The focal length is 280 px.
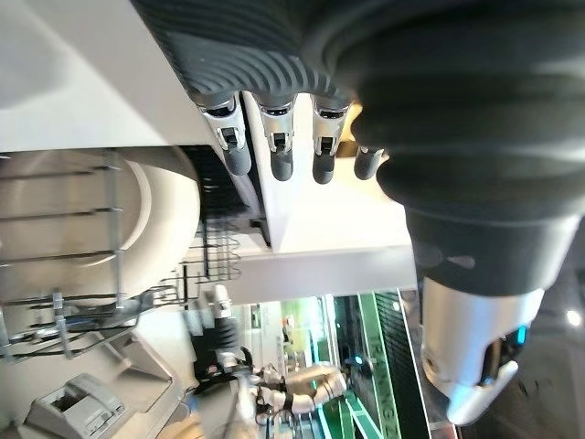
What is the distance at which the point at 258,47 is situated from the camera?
0.068 metres

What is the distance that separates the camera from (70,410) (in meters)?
0.380

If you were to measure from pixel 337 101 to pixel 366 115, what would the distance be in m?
0.059

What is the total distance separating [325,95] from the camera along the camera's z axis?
9.5 centimetres

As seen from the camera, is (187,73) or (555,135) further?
(187,73)

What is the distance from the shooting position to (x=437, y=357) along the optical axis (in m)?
0.076

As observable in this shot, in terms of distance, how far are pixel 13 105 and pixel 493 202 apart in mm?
217

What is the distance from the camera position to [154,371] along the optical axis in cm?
62.8

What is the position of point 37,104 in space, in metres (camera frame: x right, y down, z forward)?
(-0.137, -0.069, 0.151)

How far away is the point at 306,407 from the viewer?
3.687 feet

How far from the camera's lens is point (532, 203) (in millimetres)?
50

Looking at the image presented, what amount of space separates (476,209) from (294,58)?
0.181 ft

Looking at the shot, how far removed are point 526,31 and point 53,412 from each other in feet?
1.758

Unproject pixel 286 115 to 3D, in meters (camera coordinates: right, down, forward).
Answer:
(-0.005, -0.051, 0.123)

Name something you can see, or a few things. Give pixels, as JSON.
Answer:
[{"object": "racked plate", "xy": [156, 230]}]

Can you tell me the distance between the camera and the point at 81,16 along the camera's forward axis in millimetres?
108

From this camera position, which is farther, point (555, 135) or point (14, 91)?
point (14, 91)

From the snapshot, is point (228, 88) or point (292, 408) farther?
point (292, 408)
